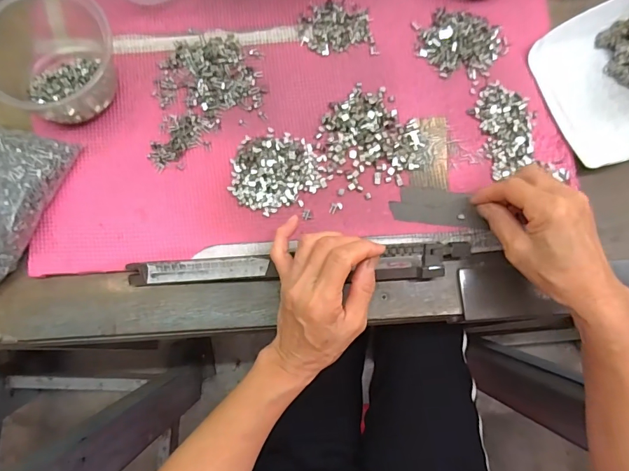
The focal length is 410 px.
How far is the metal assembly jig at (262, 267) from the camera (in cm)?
38.2
